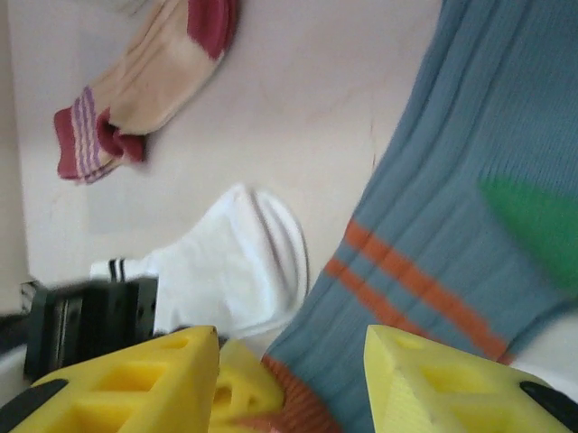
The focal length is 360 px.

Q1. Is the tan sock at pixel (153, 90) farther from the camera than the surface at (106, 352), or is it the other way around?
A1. the tan sock at pixel (153, 90)

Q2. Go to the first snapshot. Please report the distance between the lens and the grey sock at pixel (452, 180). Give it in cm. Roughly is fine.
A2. around 14 centimeters

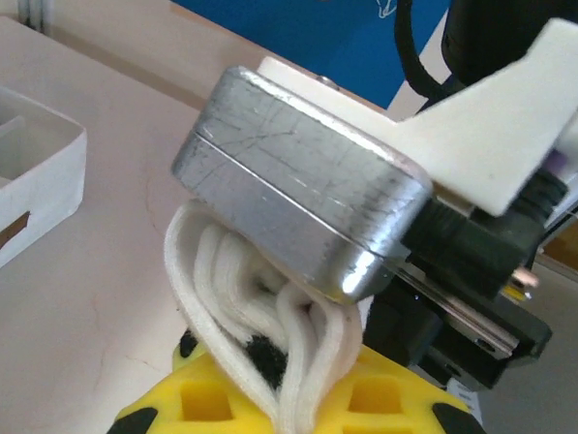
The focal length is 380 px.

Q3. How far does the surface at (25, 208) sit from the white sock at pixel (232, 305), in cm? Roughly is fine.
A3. around 32 centimeters

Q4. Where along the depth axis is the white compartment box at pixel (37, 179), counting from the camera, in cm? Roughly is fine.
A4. around 31 centimeters

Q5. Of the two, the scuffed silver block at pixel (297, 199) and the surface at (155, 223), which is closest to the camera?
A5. the scuffed silver block at pixel (297, 199)

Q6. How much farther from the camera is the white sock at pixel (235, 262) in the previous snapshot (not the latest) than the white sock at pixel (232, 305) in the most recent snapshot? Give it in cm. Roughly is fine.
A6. 17 centimeters

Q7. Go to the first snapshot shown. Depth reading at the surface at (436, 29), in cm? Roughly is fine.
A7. around 14 centimeters

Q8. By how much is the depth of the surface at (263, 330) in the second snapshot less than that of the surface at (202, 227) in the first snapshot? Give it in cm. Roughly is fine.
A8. 19 centimeters

